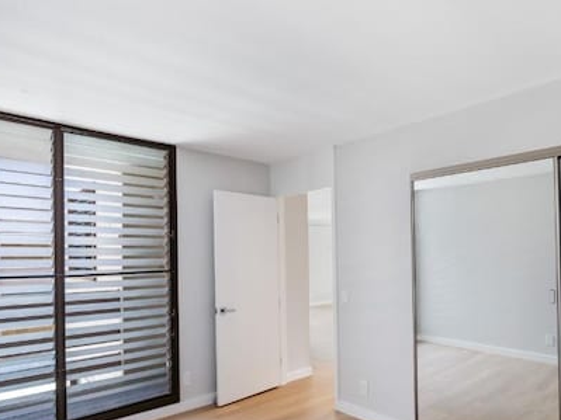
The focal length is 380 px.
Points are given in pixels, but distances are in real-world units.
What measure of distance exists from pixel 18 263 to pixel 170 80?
177cm

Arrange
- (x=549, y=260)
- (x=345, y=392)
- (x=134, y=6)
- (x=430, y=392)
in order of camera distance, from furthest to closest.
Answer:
(x=345, y=392) → (x=430, y=392) → (x=549, y=260) → (x=134, y=6)

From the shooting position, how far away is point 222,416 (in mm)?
3301

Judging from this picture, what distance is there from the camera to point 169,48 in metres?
2.03

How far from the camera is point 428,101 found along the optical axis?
2.79m

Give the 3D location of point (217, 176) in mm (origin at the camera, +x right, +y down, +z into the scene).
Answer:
(-661, -318, 4035)

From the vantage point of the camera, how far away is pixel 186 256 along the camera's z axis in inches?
146

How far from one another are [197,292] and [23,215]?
5.30 feet

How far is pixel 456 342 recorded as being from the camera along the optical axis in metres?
2.79

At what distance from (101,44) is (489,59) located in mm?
2032

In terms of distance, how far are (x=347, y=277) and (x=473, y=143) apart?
58.5 inches

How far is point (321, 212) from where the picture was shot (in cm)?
896

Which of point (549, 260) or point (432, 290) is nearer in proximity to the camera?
point (549, 260)

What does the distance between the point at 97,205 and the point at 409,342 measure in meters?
2.82

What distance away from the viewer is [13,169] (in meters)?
2.86

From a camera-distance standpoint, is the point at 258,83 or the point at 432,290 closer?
the point at 258,83

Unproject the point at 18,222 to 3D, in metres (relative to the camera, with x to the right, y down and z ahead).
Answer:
(-1.93, 0.11, 2.81)

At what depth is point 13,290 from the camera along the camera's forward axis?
271 cm

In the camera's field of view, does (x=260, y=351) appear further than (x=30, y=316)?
Yes

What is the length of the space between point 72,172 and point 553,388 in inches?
149

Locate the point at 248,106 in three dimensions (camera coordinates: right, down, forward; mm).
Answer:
(-229, -701, 2786)

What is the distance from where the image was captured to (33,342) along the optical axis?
274 cm

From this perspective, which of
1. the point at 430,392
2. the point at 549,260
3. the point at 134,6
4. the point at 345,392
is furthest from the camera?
the point at 345,392
